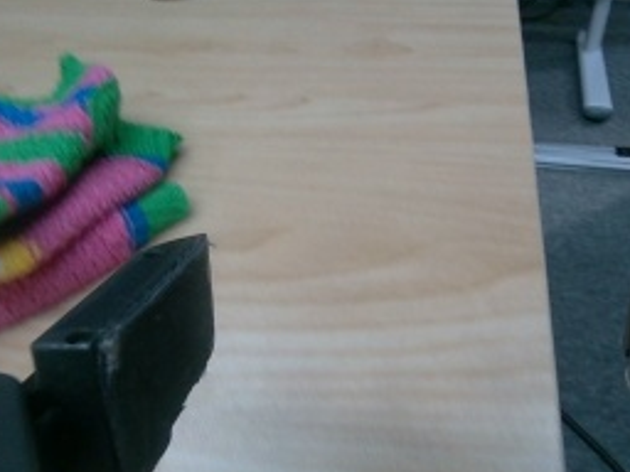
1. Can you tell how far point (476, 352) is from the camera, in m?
I'd say 0.151 metres.
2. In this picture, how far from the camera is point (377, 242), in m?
Around 0.189 metres.
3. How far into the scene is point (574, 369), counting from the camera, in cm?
The camera is 78.4 centimetres from point (574, 369).
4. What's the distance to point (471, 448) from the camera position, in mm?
130 millimetres, roughly.
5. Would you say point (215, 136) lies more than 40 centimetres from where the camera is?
No.
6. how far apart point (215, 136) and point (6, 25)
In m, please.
That's roughly 0.229 metres.
